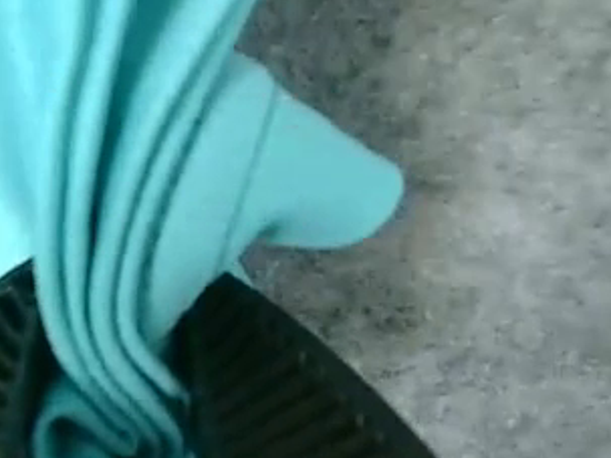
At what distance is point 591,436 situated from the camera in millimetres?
190

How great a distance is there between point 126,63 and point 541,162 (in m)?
0.08

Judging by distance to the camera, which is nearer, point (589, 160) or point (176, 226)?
point (176, 226)

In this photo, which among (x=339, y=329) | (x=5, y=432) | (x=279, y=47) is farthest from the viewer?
(x=339, y=329)

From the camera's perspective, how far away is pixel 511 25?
5.71 inches

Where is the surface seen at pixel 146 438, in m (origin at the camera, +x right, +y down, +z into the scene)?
(-0.021, 0.027, 0.119)

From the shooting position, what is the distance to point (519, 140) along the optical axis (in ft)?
0.51

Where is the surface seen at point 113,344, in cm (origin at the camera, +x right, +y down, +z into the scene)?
(-2.3, 1.4, 10.9)

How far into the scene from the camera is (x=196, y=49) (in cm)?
10.0

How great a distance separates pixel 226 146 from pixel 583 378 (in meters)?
0.10

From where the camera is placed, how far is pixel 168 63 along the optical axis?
0.10 m

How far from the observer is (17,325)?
109mm

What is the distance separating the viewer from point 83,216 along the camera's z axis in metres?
0.10

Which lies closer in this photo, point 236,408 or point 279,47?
point 236,408

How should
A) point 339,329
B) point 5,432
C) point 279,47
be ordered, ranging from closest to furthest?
1. point 5,432
2. point 279,47
3. point 339,329

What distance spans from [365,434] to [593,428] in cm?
10.7

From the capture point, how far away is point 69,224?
0.336 feet

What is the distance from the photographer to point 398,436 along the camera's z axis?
0.311 feet

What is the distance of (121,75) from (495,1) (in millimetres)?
67

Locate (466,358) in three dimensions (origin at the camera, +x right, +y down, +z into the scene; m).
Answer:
(0.029, 0.024, 0.178)

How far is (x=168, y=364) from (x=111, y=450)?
0.01 m

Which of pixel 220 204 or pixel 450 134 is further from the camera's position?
pixel 450 134

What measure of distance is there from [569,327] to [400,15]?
0.07 m
